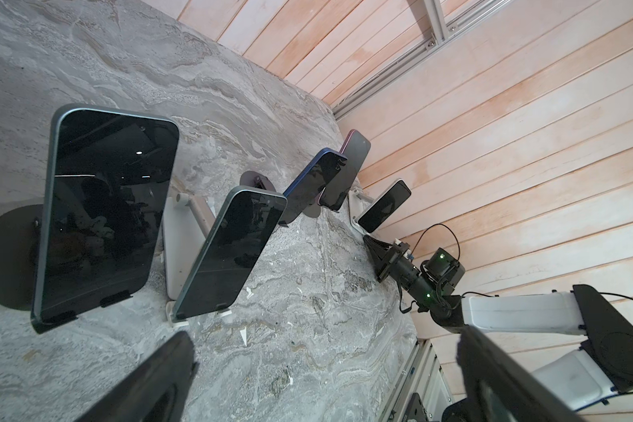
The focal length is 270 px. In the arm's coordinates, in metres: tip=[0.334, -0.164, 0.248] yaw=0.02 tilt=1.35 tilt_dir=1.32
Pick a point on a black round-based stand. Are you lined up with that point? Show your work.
Black round-based stand: at (9, 242)
Going straight down, the gripper lands at: (87, 412)
Error right in the picture ≈ -0.101 m
Error up in the picture ≈ 0.089 m
Picture right, in the arm's axes = (cos(yaw), sin(yaw)) = (cos(0.02), sin(0.02)) = (1.000, 0.020)
Picture up, in the arm's axes = (-sin(yaw), cos(yaw)) = (-0.020, 1.000)
Move = error right × picture right + error up × picture up = -0.101 × (1.000, 0.020) + 0.089 × (-0.020, 1.000) = (-0.103, 0.087) m
Goal = tip + move = (0.334, -0.164) + (-0.103, 0.087) = (0.231, -0.077) m
Distance to move = √((-0.103)² + 0.087²) = 0.135 m
Lined up (within 0.02 m)? 0.135 ≥ 0.02, so no
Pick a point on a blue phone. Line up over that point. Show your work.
Blue phone: at (329, 160)
Going straight down, the gripper lands at: (87, 412)
Error right in the picture ≈ 0.116 m
Error up in the picture ≈ 0.258 m
Picture right, in the arm's axes = (cos(yaw), sin(yaw)) = (cos(0.02), sin(0.02)) = (1.000, 0.020)
Picture up, in the arm's axes = (-sin(yaw), cos(yaw)) = (-0.020, 1.000)
Move = error right × picture right + error up × picture up = 0.116 × (1.000, 0.020) + 0.258 × (-0.020, 1.000) = (0.111, 0.260) m
Goal = tip + move = (0.334, -0.164) + (0.111, 0.260) = (0.445, 0.096) m
Distance to move = √(0.111² + 0.260²) = 0.283 m
Lined up already (within 0.02 m)? 0.283 ≥ 0.02, so no
